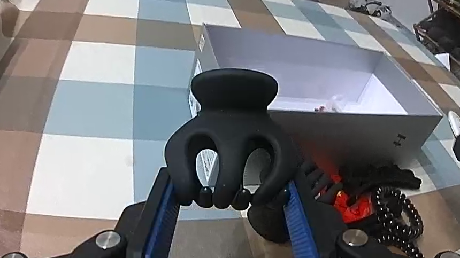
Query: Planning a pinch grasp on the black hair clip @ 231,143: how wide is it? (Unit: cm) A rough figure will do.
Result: 4 centimetres
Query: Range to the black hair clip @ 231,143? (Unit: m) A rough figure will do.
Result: 0.11 metres
